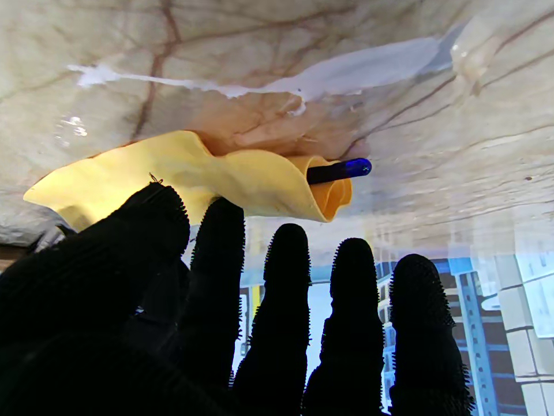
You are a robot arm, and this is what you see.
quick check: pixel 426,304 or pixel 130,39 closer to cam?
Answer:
Pixel 130,39 is nearer the lens.
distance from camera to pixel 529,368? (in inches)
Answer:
Looks like 12.5 inches.
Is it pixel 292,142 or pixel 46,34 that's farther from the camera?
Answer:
Pixel 292,142 sits farther back.
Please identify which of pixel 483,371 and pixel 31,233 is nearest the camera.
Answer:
The closer one is pixel 31,233.
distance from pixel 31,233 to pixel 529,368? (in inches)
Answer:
I get 19.1 inches.
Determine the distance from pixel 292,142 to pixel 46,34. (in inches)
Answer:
Estimated: 2.7 inches.
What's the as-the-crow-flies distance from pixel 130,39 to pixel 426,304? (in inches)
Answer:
Straight line: 4.4 inches.
